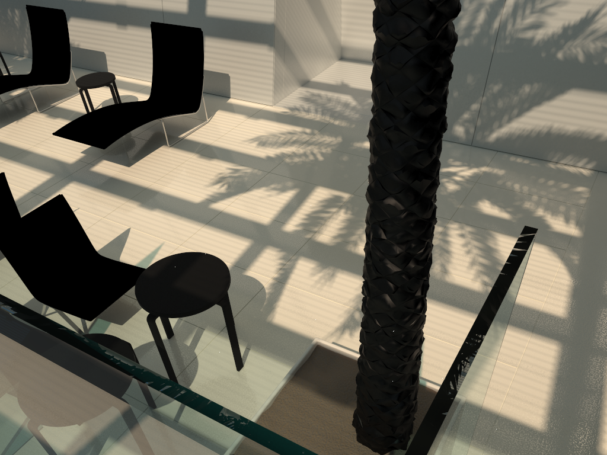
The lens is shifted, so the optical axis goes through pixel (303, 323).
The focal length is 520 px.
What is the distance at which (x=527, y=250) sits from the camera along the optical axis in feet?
2.51

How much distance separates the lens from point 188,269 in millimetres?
3790

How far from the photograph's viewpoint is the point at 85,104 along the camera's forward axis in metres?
7.40

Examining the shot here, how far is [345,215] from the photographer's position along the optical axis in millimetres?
5514

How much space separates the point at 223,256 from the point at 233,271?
0.27 metres

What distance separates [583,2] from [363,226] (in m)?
3.14

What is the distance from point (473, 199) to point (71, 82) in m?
7.21

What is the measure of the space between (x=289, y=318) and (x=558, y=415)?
2197mm

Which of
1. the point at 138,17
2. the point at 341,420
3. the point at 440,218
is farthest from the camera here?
the point at 138,17

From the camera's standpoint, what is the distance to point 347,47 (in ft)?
28.4

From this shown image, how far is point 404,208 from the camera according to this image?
1769 millimetres

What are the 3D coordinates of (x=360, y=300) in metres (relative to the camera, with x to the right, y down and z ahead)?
(0.51, -0.20, 4.57)

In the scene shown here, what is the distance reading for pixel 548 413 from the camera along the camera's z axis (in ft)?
11.9

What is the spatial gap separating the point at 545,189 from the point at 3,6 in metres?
10.1

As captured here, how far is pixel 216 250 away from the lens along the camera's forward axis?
205 inches

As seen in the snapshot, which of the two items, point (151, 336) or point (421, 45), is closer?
point (421, 45)

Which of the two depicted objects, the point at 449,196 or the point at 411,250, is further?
the point at 449,196

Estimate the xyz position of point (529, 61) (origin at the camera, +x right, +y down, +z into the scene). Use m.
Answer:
(2.48, -2.89, 5.68)

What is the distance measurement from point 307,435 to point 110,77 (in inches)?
264

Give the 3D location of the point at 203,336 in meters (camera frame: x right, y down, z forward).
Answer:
(-0.85, 0.11, 4.38)

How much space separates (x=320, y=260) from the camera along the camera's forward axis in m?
5.00

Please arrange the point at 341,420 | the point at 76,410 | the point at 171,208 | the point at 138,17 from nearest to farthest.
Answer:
1. the point at 76,410
2. the point at 341,420
3. the point at 171,208
4. the point at 138,17

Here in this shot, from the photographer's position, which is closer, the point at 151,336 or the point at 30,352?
the point at 30,352
